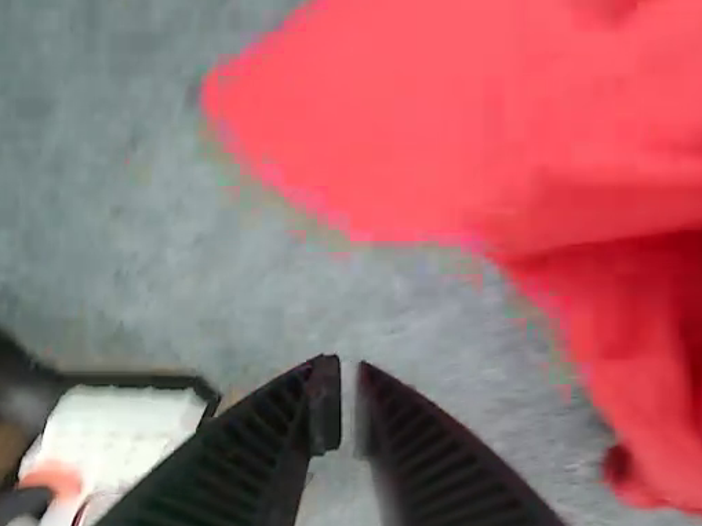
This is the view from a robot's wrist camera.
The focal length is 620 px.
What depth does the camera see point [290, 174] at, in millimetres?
approximately 183 millimetres
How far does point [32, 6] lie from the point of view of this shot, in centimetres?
approximately 16.8 centimetres
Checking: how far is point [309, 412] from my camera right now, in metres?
approximately 0.117 metres
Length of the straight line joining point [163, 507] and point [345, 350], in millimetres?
approximately 132 millimetres
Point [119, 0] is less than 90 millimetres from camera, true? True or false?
false
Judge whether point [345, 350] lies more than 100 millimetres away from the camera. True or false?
true
